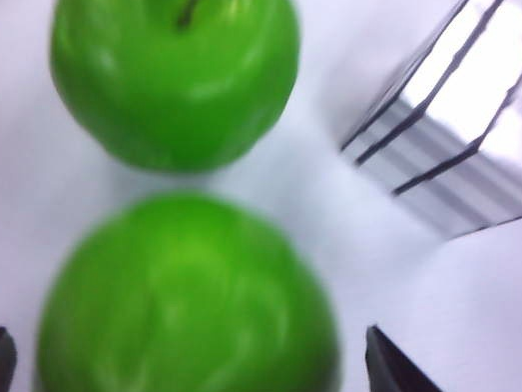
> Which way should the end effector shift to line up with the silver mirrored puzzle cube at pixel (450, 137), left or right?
right
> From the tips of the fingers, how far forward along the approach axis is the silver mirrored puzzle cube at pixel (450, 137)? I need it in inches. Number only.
2.4
